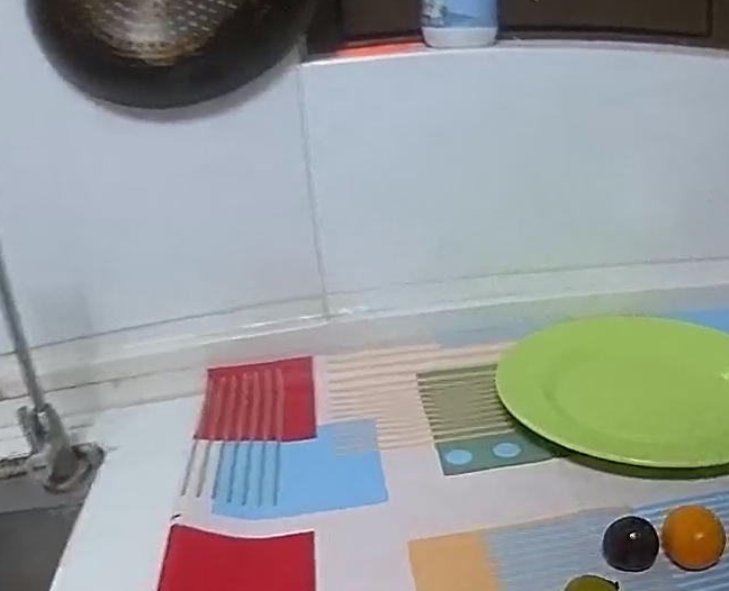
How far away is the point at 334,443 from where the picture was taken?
453 millimetres

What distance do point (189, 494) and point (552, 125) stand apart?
376 millimetres

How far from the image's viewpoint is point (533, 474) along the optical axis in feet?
1.282

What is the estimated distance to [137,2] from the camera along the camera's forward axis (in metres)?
0.428

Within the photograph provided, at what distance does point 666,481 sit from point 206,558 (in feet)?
0.874

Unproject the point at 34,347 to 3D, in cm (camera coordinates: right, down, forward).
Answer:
(-28.6, 3.3, 55.0)

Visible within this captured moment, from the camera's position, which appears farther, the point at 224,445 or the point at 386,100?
the point at 386,100

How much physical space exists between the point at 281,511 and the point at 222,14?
12.84 inches

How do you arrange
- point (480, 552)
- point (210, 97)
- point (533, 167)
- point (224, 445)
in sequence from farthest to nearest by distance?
point (533, 167), point (210, 97), point (224, 445), point (480, 552)

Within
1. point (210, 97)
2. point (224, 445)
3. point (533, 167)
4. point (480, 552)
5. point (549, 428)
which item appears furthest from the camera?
point (533, 167)

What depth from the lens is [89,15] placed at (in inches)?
16.88

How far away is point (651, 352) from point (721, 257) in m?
0.135

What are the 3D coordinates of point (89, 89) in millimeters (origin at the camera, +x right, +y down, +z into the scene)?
(-204, -160, 473)

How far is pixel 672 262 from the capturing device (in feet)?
1.839

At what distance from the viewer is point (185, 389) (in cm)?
55.0

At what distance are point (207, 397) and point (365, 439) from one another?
0.135 metres

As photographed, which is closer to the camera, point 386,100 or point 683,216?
point 386,100

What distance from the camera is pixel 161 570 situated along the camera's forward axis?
32.8 cm

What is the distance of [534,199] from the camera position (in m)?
0.537

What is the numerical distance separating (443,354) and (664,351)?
6.89 inches

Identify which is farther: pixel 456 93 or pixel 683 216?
pixel 683 216

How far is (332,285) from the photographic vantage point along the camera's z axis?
0.552 meters

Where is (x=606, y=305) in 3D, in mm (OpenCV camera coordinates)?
(201, 4, 553)
